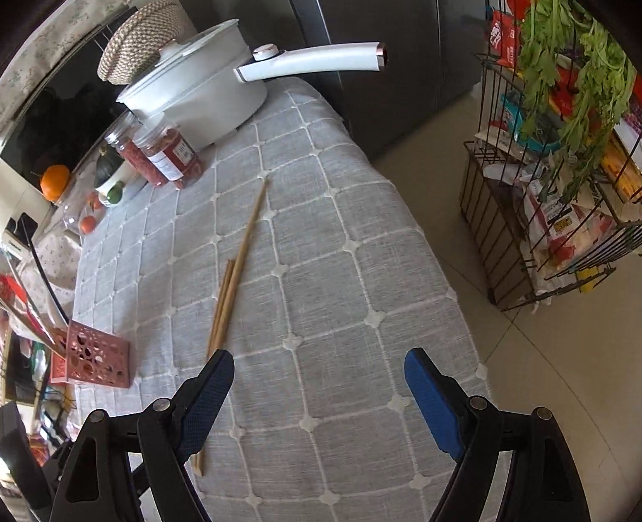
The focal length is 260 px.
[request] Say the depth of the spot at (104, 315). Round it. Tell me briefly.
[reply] The spot at (104, 315) lies at roughly 29 centimeters from the camera.
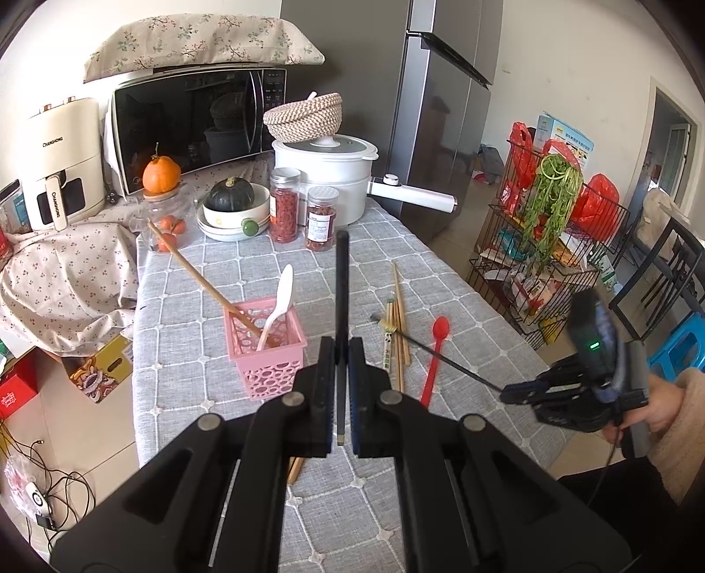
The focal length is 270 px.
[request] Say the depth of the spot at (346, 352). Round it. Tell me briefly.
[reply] The spot at (346, 352) lies at roughly 12 centimeters from the camera.
